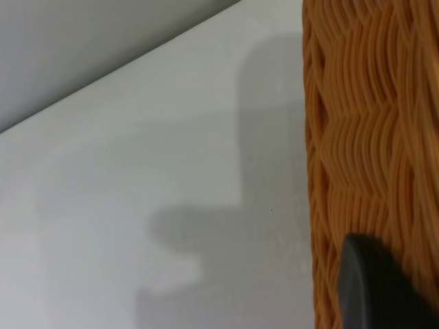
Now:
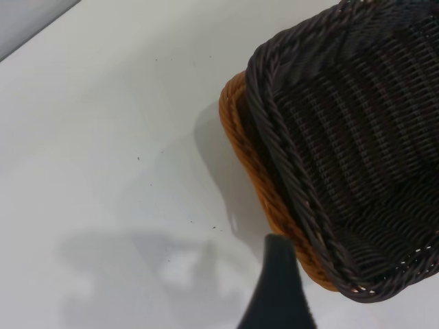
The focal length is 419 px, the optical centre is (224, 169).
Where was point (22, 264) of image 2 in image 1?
[169, 274]
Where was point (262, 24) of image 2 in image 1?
out of view
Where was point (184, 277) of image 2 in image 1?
out of view
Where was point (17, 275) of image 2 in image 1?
[161, 285]
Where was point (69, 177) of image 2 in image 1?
[244, 183]
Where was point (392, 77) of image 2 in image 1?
out of view
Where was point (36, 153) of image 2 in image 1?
[213, 145]
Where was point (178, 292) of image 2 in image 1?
out of view
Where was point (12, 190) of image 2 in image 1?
[177, 182]
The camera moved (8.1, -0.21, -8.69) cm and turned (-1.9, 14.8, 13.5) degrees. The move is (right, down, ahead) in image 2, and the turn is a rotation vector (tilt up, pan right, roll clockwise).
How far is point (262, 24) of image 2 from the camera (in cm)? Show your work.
Same point in image 1: out of view, so can't triangulate
Depth ≈ 47.1 cm
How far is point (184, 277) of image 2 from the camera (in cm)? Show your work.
Same point in image 1: out of view, so can't triangulate
Depth ≈ 40.1 cm
